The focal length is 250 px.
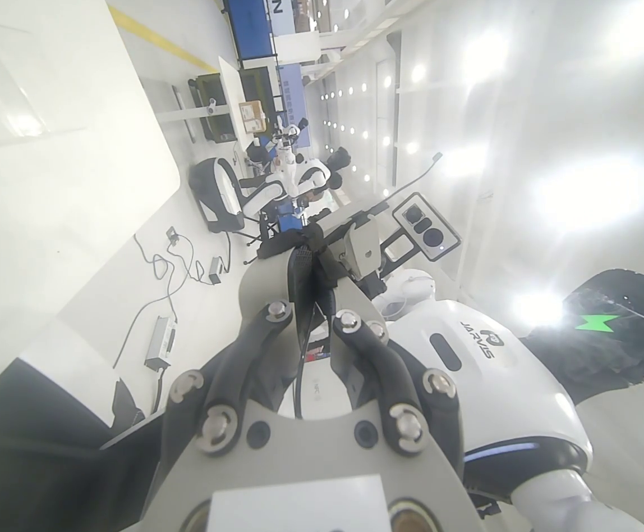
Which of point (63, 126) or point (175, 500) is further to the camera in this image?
point (63, 126)

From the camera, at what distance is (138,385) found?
1.248 metres

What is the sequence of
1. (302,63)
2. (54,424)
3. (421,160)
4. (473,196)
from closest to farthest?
(54,424) → (473,196) → (421,160) → (302,63)

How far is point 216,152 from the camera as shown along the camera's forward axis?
3104mm

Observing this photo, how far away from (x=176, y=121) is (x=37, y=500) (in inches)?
101.57

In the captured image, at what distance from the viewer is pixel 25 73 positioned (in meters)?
0.278

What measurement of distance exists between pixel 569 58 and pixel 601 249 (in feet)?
7.118

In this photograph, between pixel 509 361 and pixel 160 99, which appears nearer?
pixel 509 361

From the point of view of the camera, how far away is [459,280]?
495.4cm

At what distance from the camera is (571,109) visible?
110.99 inches

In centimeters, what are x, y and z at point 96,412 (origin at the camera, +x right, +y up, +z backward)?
(-56.1, -36.1, -63.0)

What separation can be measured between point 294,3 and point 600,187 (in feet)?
20.157

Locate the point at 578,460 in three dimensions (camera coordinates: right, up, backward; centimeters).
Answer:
(34.9, -26.4, -35.8)

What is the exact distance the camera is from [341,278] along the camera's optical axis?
0.121 meters

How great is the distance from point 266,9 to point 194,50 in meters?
2.797

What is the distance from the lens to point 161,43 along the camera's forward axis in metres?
2.130

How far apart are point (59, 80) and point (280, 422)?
0.515m

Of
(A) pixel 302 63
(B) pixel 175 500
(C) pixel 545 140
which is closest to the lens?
(B) pixel 175 500

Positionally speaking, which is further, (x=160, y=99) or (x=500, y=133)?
(x=500, y=133)

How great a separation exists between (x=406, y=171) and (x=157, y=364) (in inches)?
229.92

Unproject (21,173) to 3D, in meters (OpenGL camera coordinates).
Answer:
(-0.320, 0.099, -0.258)

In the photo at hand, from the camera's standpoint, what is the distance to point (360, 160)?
6.921 metres

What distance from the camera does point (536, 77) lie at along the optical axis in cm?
303.5
